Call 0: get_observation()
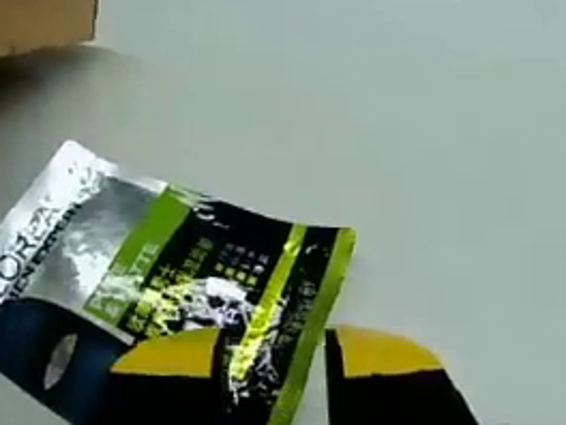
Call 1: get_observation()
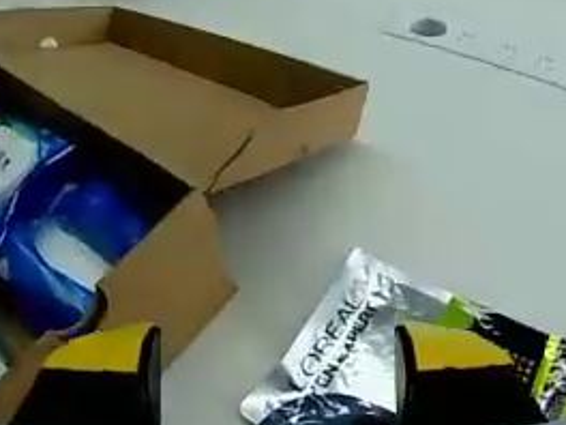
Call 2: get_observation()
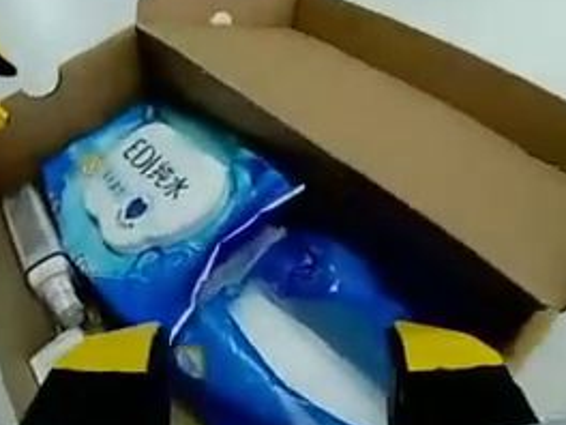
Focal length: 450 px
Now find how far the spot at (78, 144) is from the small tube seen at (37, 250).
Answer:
roughly 86 mm
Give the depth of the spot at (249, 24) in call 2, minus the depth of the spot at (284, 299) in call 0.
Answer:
165 mm
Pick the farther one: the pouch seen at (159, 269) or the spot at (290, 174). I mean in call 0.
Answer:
the spot at (290, 174)
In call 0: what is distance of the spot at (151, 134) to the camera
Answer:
roughly 235 mm
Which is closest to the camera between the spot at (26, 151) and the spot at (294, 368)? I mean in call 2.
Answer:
the spot at (294, 368)
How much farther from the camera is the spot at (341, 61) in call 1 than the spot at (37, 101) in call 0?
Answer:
147 mm
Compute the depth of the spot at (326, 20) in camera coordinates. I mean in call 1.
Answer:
roughly 457 mm
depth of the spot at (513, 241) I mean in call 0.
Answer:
roughly 188 mm
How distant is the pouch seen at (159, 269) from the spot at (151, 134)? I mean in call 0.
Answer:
roughly 84 mm
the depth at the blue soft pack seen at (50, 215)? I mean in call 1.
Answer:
roughly 242 mm
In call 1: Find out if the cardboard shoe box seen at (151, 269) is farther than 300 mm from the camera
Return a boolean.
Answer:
false
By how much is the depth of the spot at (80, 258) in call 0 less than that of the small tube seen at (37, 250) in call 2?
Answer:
52 mm
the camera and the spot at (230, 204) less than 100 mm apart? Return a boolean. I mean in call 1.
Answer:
false
